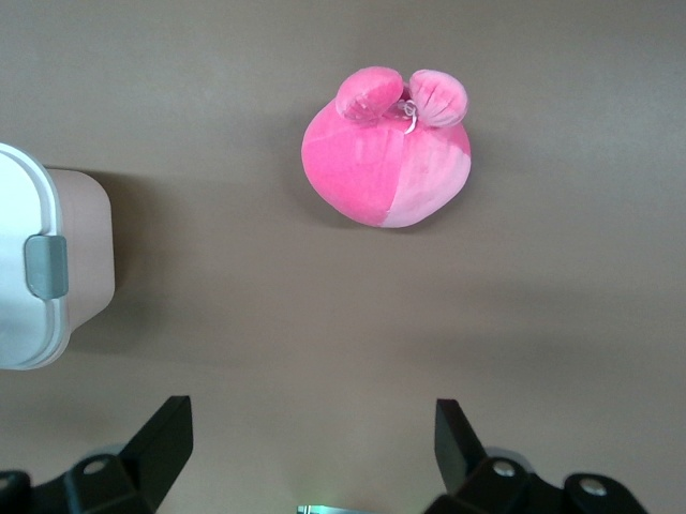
Q: Compute the distance between the fingertips and the toy at (388, 149).
A: 11.2 inches.
